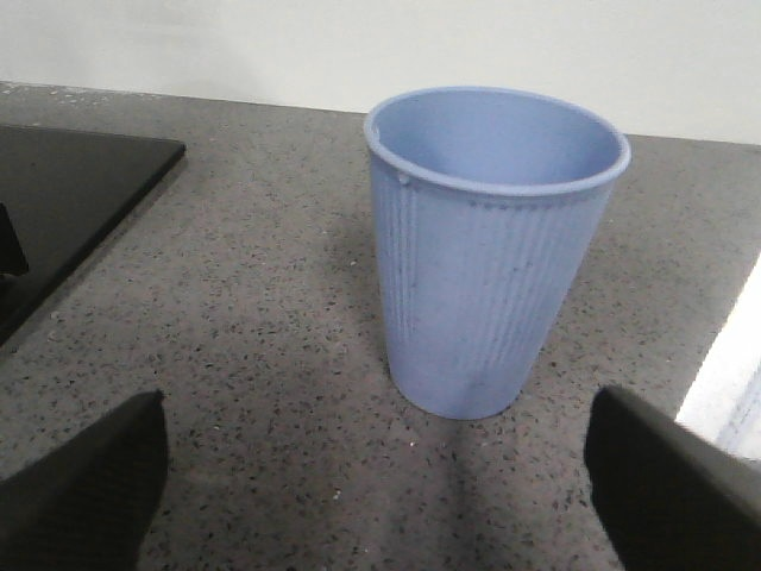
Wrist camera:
Operator: Edge to edge, how wide is the pale blue ribbed cup?
Options: 7 centimeters | 14 centimeters
Robot: 7 centimeters
